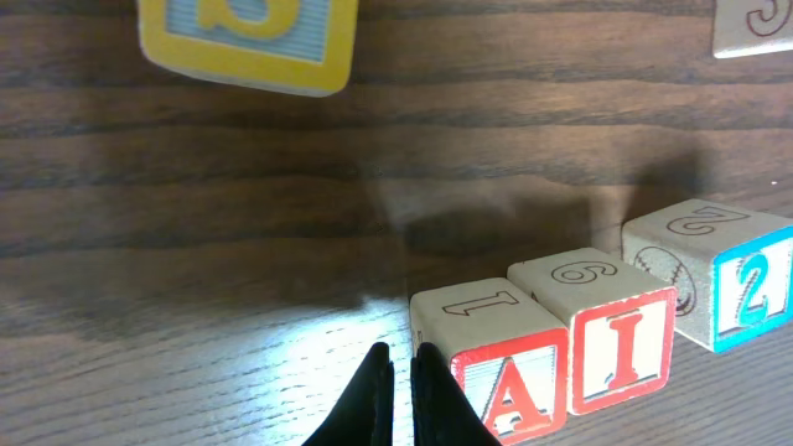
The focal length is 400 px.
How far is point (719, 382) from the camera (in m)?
0.16
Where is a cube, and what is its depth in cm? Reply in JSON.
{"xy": [711, 247], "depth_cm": 10.2}
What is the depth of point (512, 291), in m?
0.10
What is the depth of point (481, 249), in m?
0.11
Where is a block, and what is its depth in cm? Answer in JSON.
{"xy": [610, 301], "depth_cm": 9.2}
